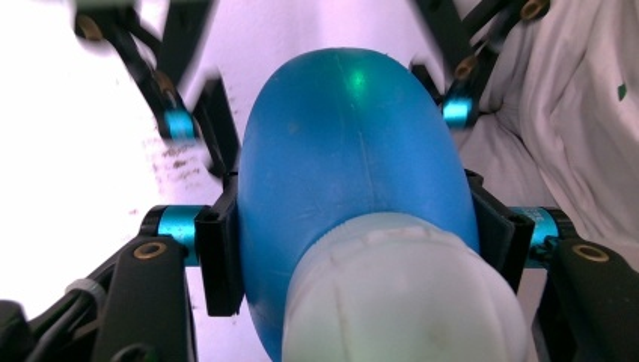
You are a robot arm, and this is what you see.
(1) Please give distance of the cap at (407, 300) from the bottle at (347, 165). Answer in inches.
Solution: approximately 1.3 inches
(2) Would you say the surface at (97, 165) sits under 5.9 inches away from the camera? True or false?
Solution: false
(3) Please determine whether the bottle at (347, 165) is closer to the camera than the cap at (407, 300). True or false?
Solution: false
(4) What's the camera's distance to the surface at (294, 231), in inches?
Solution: approximately 2.9 inches
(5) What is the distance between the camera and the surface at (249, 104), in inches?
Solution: approximately 11.1 inches
